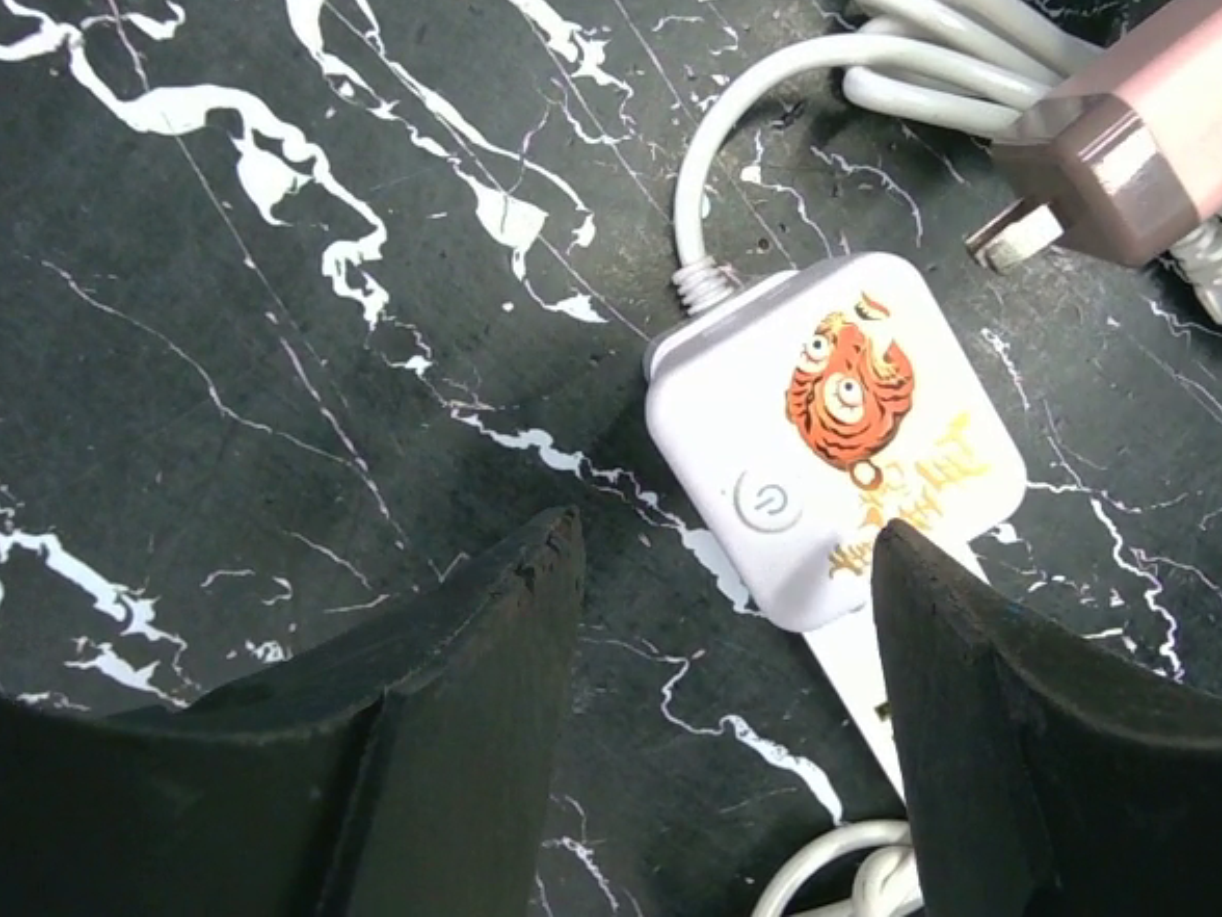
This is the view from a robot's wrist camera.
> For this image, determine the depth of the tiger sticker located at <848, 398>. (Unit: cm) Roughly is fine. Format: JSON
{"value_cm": 16}
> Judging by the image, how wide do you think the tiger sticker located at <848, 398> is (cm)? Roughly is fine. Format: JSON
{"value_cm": 2}
